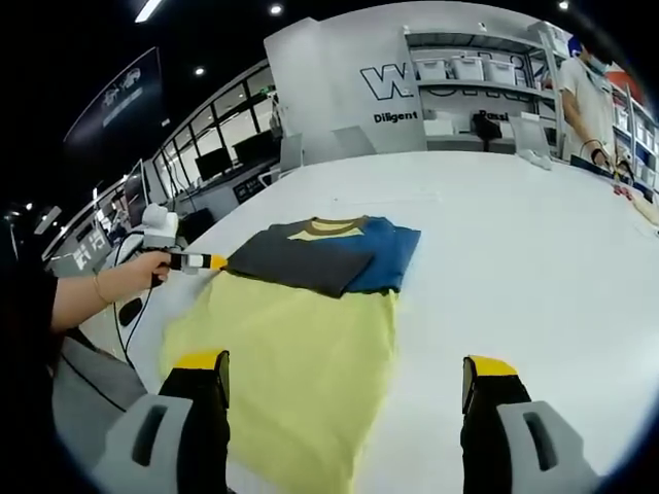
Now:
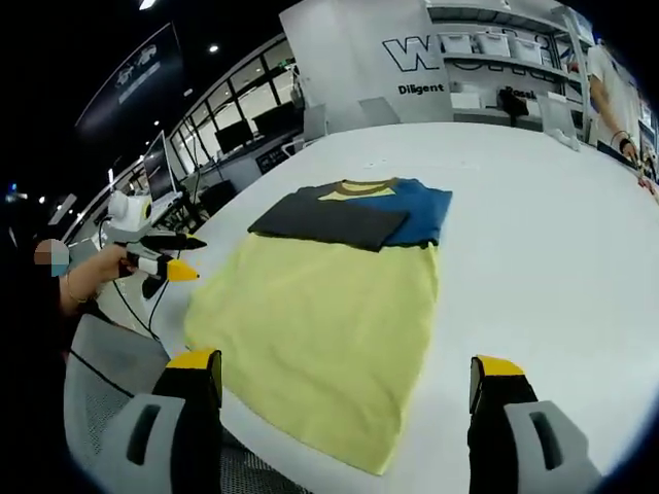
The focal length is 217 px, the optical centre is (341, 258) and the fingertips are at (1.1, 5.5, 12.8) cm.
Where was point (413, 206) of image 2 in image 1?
[379, 248]
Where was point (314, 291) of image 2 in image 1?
[277, 335]
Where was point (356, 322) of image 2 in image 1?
[317, 372]
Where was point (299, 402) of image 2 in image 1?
[261, 443]
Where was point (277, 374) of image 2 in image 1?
[241, 414]
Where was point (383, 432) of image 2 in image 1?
[337, 477]
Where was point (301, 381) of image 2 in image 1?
[264, 426]
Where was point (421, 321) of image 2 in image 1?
[378, 374]
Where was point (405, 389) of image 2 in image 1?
[358, 439]
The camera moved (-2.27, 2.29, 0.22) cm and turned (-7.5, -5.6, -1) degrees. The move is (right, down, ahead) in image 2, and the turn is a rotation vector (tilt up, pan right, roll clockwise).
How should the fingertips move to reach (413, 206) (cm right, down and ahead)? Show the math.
Same point in image 1: (379, 248)
Lens distortion: too large to triangulate
Estimated depth: about 31.9 cm
Right of the camera: about 11.2 cm
Down from the camera: about -8.1 cm
From the fingertips = (right, down, depth) - fingertips = (11.2, -8.1, 31.9) - (1.1, 5.5, 12.8) = (10.1, -13.6, 19.1) cm
Would closing now pinch that exact spot? no
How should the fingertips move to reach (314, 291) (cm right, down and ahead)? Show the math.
Same point in image 1: (277, 335)
Lens distortion: too large to triangulate
Estimated depth: about 25.2 cm
Right of the camera: about -3.2 cm
Down from the camera: about 4.0 cm
From the fingertips = (right, down, depth) - fingertips = (-3.2, 4.0, 25.2) - (1.1, 5.5, 12.8) = (-4.3, -1.5, 12.4) cm
Would closing now pinch that exact spot? no
